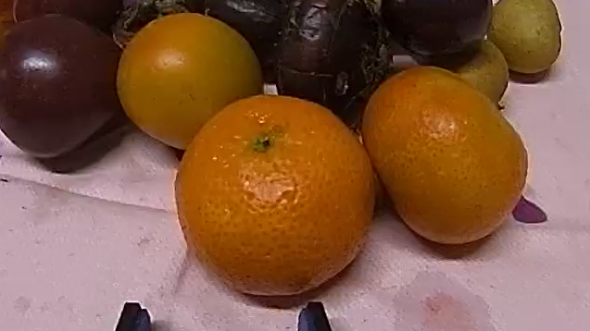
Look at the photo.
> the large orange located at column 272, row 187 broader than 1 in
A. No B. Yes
B
